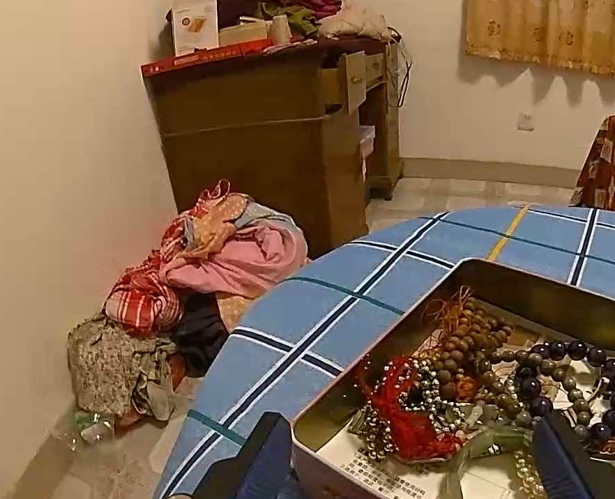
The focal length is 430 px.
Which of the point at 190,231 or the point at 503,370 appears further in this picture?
the point at 190,231

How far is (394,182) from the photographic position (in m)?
2.149

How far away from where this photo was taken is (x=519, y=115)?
1.961 meters

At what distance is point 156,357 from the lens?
41.80 inches

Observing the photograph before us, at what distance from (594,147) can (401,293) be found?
1.299 m

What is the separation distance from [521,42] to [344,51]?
3.841ft

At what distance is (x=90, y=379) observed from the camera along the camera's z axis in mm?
963

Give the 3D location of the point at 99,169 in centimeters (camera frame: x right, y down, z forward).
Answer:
(-60.3, -23.8, 111.3)

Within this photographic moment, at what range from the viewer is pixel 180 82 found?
1231 millimetres

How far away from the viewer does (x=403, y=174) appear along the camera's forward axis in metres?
2.334

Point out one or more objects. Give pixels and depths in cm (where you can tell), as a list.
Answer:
- dark purple bead bracelet (574, 378)
- wooden dresser (266, 133): 122.7 cm
- pale green bangle (496, 488)

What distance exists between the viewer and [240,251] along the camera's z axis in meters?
1.186

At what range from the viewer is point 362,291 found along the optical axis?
1.131ft

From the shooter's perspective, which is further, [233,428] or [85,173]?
[85,173]

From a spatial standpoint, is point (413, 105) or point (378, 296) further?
point (413, 105)

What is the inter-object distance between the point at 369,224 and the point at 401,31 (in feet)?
3.400

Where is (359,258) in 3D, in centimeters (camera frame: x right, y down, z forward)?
(4.7, 0.9, 38.9)

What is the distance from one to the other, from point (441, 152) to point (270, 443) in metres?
2.322
